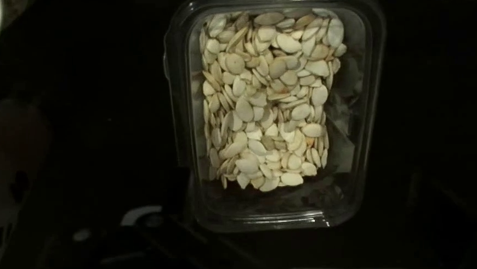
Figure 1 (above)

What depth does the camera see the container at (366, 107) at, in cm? 28 centimeters
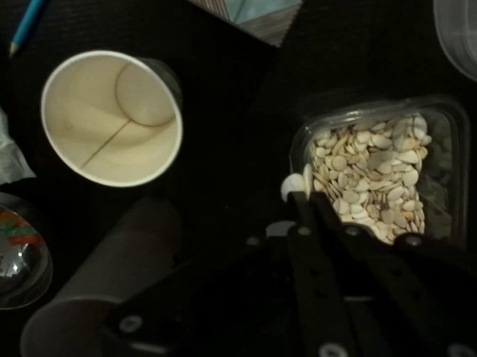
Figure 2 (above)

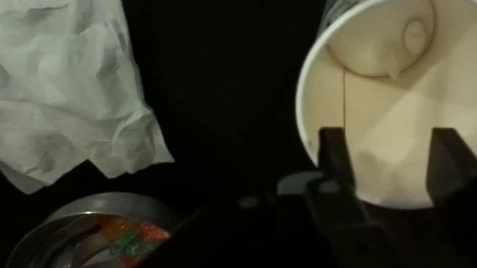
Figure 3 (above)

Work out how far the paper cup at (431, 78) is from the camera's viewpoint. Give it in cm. 27 centimeters
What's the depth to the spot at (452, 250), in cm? 35 centimeters
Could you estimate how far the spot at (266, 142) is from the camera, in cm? 33 centimeters
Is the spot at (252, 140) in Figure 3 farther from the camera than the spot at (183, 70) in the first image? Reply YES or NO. YES
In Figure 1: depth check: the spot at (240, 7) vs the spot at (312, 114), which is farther the spot at (312, 114)
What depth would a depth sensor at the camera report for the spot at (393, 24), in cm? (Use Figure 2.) 31 centimeters
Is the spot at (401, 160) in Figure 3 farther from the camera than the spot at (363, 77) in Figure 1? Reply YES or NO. NO
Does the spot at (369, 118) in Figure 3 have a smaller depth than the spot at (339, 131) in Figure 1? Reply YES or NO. YES
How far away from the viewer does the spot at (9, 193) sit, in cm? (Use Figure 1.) 25 centimeters
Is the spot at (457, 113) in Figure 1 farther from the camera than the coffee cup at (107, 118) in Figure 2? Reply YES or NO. YES
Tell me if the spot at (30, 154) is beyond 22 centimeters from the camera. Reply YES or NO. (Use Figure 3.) YES
